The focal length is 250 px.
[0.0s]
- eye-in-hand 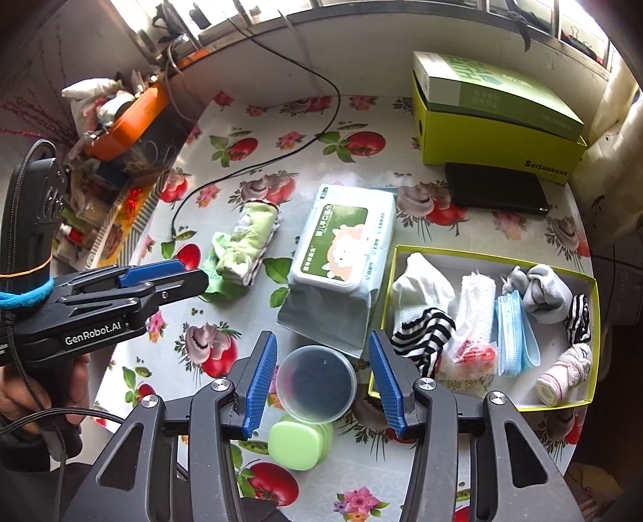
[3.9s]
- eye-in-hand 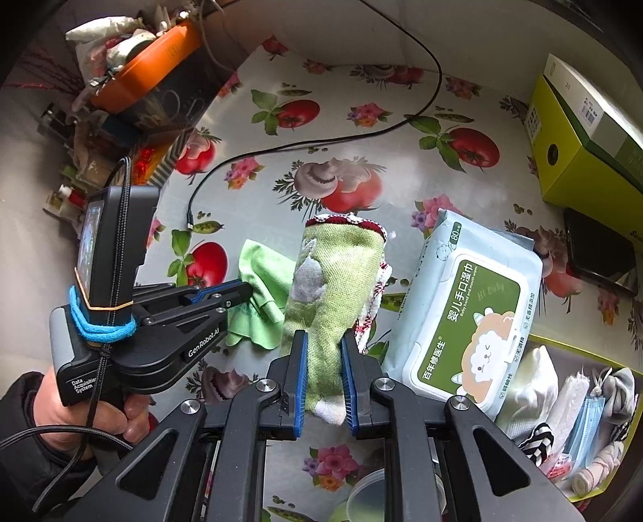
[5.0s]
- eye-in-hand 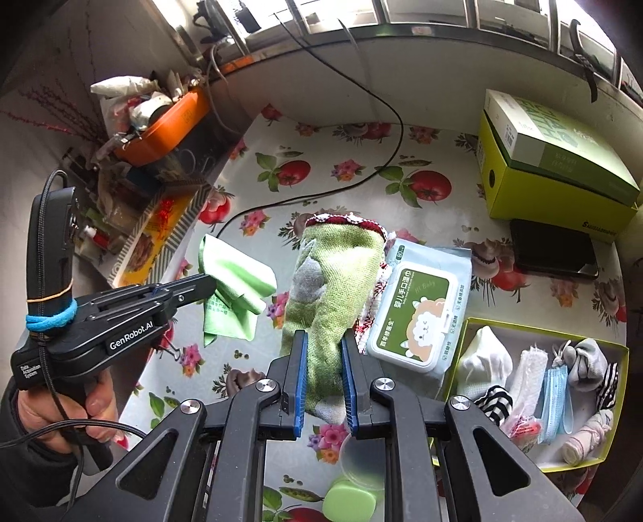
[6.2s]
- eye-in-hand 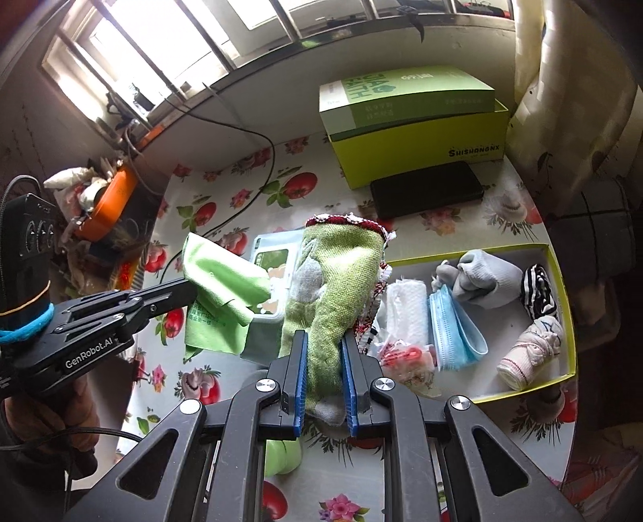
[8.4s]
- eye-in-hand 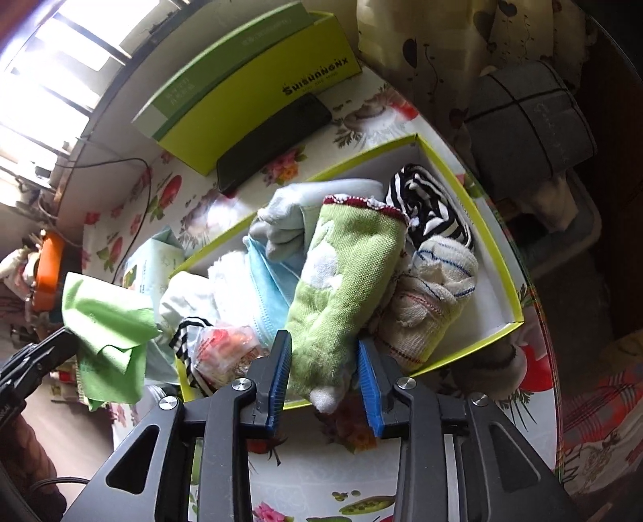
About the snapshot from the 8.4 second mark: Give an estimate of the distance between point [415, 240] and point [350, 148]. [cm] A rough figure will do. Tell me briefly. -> It's about 13 centimetres.
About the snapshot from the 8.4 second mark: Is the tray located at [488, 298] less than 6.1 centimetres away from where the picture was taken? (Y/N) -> N
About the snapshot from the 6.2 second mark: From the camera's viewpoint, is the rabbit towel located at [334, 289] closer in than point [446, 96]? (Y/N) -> Y
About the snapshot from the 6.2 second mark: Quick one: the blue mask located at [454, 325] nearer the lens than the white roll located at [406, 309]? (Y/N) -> Y
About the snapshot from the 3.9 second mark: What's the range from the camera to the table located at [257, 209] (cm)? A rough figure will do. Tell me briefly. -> 27 centimetres from the camera.
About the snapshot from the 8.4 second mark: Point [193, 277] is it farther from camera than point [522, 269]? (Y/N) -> Y
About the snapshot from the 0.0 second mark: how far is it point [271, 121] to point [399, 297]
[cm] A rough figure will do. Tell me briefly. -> Close to 46 centimetres.
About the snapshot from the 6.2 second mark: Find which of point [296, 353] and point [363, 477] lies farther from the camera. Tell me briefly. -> Point [363, 477] is deeper.
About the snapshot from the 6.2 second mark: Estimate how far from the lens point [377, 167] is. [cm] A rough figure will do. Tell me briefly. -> It's 34 centimetres away.
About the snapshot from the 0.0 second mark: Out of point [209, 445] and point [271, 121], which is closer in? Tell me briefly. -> point [209, 445]
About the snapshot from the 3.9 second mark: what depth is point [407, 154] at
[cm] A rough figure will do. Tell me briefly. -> Close to 24 centimetres.
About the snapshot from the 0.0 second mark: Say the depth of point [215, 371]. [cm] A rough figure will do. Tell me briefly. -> 29 centimetres, roughly.
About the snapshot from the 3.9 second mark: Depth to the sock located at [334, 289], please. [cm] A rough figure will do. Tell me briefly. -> It's about 12 centimetres away.
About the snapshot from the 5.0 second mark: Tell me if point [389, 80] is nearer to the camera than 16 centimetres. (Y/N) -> N
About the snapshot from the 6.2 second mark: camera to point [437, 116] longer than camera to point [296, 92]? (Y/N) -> N
